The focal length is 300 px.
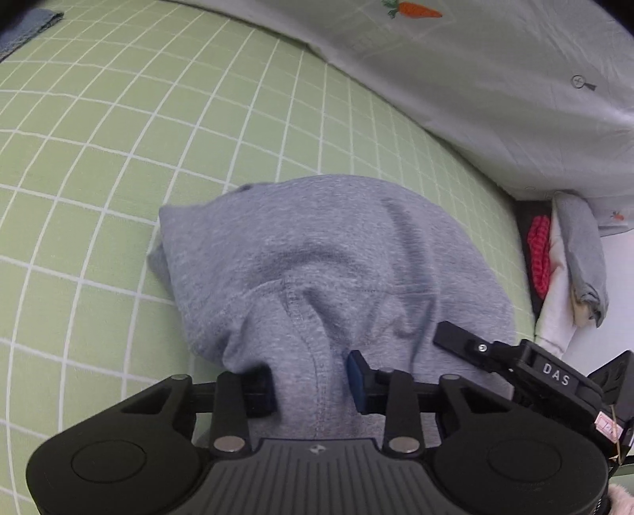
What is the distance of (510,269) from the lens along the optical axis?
0.46m

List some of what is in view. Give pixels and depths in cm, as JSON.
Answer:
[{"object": "light green sheet", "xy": [119, 166], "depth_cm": 14.4}]

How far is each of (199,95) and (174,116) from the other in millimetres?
36

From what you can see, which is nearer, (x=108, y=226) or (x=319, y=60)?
(x=108, y=226)

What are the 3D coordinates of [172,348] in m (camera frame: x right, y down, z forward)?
(-0.076, 0.032, 0.140)

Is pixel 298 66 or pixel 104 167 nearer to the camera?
pixel 104 167

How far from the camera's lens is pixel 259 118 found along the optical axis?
0.708 feet

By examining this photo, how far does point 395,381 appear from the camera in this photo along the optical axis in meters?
0.09

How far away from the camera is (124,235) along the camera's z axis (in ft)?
0.46

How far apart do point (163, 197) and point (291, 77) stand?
0.710ft

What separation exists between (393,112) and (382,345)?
37.1cm

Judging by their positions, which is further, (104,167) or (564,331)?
(564,331)

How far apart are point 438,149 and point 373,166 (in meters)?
0.22

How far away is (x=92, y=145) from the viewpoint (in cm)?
13.5

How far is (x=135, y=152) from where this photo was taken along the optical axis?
0.15 meters

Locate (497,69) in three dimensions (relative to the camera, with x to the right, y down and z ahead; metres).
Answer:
(0.258, -0.314, 0.273)

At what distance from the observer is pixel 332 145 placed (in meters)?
0.26

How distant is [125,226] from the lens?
14.1cm
